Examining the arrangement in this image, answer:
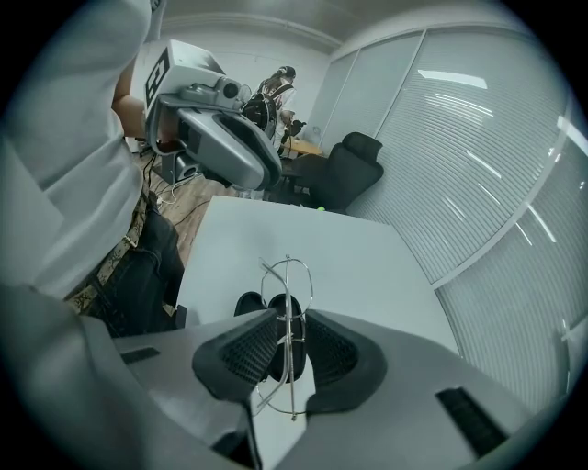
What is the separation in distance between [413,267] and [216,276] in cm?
81.6

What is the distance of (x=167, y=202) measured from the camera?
118.6 cm

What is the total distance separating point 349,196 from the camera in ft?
3.193

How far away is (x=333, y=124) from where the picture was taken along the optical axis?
4.723 ft

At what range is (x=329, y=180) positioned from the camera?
1.103 m

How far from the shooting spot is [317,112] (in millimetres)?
1802

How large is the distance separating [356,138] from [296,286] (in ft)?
3.623

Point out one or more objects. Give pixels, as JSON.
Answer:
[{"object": "black glasses case", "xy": [249, 305]}]

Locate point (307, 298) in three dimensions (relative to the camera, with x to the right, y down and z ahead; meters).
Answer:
(0.031, 0.148, 0.317)

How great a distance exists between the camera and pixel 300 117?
6.766 ft

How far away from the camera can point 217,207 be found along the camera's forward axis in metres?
0.418

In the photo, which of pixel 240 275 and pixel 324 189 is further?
pixel 324 189

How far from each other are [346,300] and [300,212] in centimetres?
35.0

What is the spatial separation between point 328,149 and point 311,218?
1515mm

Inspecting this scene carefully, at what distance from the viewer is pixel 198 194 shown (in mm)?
1408

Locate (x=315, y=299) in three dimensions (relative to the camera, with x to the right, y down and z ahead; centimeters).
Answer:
(5.2, 15.3, 32.1)

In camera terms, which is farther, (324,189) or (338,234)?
(324,189)

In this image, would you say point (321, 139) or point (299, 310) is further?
point (321, 139)
